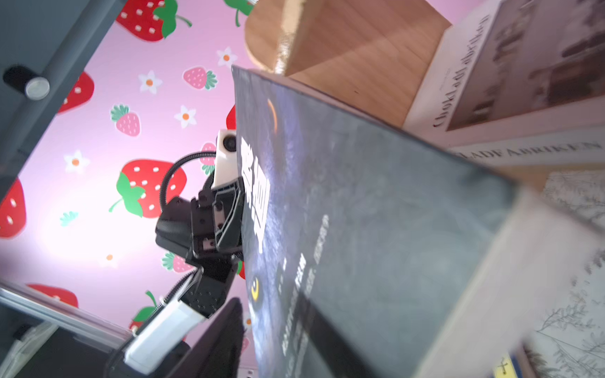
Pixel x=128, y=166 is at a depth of 69.3 cm.
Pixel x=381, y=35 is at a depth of 29.8 cm.
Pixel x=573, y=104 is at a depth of 13.2 cm.
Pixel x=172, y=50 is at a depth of 69.9 cm.
